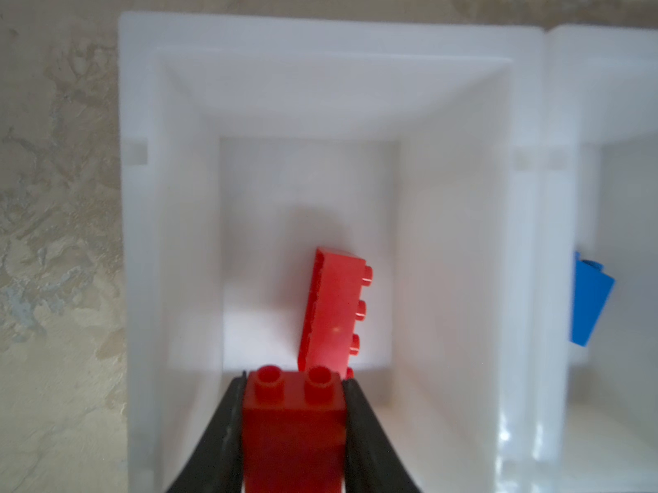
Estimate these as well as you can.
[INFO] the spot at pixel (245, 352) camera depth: 153 mm.
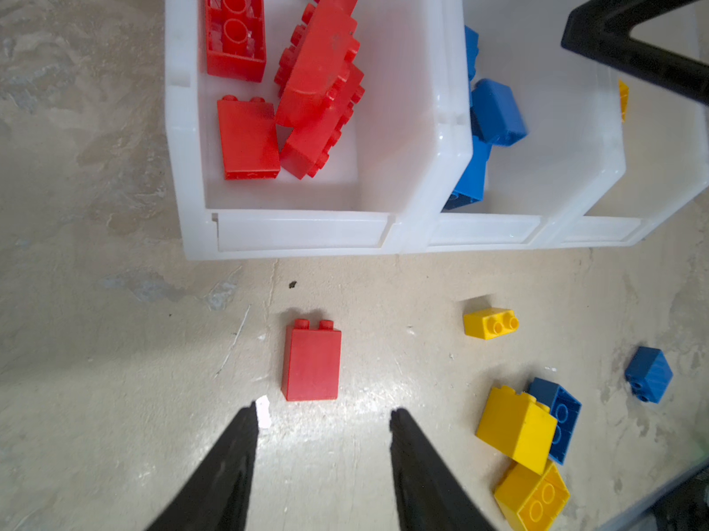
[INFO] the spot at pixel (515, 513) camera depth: 226 mm.
